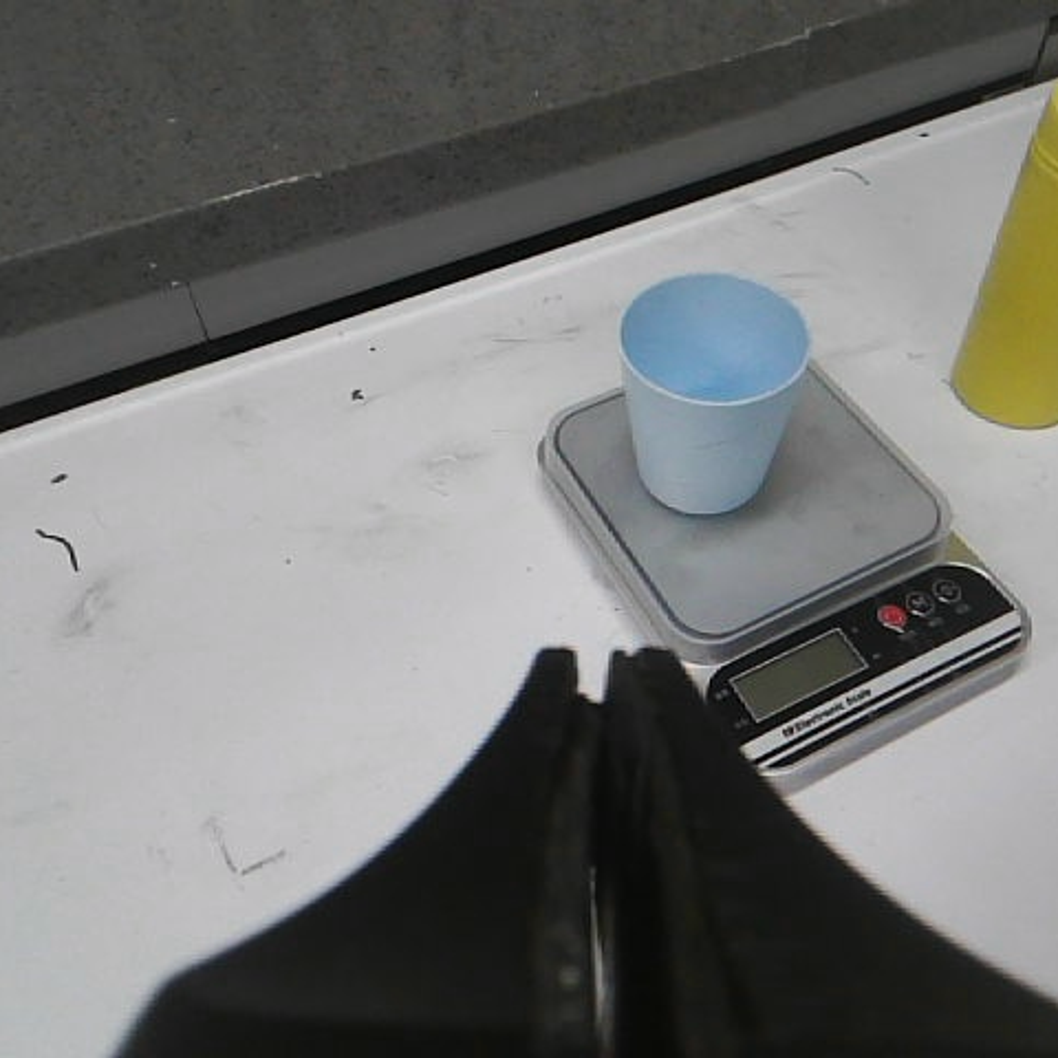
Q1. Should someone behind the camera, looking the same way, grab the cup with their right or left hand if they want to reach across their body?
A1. left

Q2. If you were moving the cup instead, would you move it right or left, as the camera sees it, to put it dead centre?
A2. left

